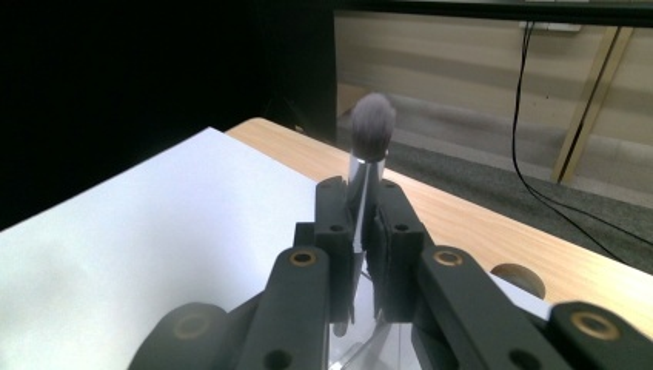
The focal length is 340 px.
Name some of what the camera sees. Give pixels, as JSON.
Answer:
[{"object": "makeup brush", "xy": [368, 165]}]

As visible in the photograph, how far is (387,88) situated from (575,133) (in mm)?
783

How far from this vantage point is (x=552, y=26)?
1.067 meters

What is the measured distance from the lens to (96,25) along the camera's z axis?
735mm

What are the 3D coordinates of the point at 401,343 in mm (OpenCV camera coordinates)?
(47, 99, 208)

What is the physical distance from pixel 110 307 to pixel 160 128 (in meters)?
0.684

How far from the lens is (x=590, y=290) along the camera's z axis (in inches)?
12.29

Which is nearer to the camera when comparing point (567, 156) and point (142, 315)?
point (142, 315)

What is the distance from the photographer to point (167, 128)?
3.061 feet

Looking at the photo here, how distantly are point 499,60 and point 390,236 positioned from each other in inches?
54.63

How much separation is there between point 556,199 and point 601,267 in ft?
3.953

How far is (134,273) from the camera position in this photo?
371 millimetres

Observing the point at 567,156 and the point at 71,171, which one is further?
the point at 567,156

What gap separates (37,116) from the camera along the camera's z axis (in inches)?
28.15

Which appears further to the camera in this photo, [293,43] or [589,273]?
[293,43]

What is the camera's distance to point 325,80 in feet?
4.399

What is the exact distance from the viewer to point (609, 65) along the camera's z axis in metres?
1.043

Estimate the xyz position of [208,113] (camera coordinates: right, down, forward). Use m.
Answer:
(-0.355, -0.215, 1.014)
